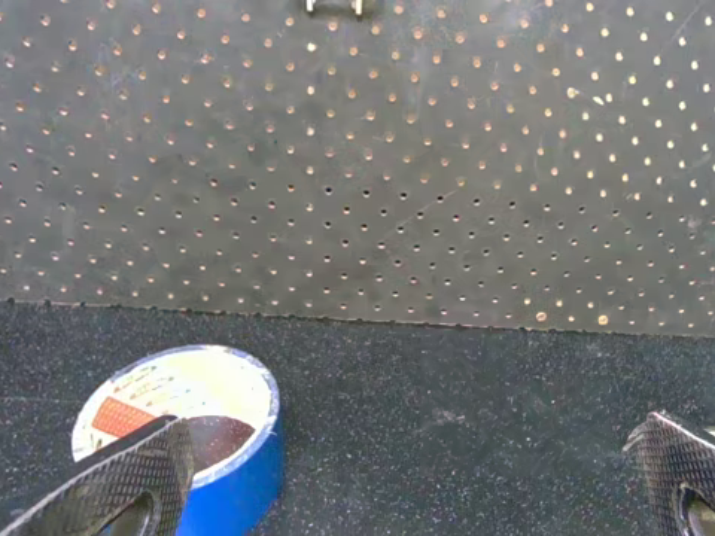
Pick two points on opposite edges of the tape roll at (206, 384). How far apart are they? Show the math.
True size ≈ 9.7 cm
Edges: (117, 373), (278, 491)
Size in the image = √((278 - 117)² + (491 - 373)²) = 200 px
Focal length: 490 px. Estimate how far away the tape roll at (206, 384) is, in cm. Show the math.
Depth = focal length × true size / size in the image = 490 × 9.7 / 200 = 23.8 cm
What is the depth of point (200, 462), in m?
0.256
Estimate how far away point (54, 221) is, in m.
0.340
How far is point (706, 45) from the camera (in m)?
0.284
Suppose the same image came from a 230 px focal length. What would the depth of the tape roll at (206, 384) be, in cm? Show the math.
Depth = focal length × true size / size in the image = 230 × 9.7 / 200 = 11.2 cm
